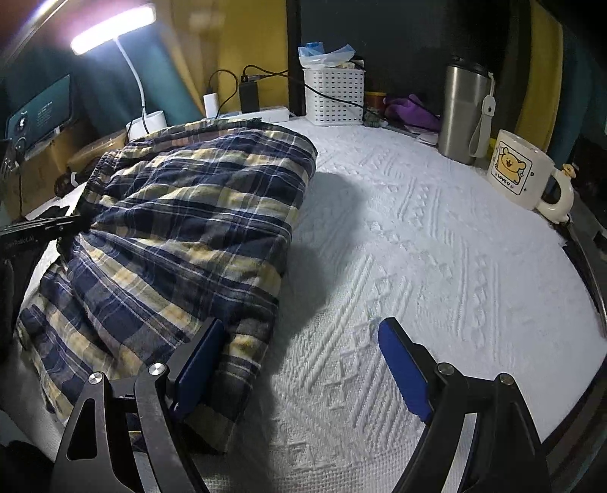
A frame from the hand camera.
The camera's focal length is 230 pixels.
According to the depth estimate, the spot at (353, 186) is 22.3 centimetres from the camera.
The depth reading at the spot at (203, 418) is 7.4 centimetres.
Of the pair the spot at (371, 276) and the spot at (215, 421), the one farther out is the spot at (371, 276).
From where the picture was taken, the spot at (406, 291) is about 13.7 centimetres away.
